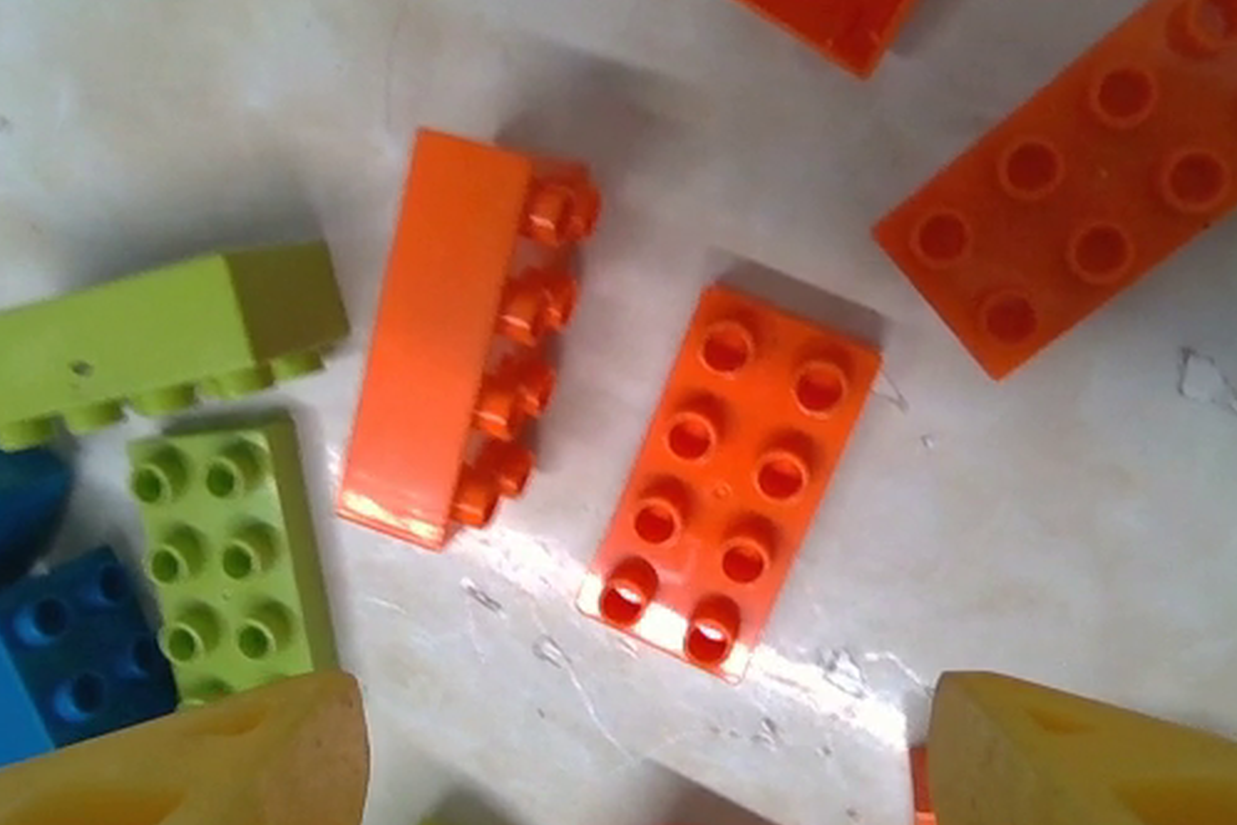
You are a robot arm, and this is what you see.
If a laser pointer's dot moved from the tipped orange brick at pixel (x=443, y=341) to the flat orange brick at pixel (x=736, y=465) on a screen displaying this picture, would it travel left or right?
right
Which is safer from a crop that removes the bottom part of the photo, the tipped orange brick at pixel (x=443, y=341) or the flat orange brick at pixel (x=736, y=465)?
the tipped orange brick
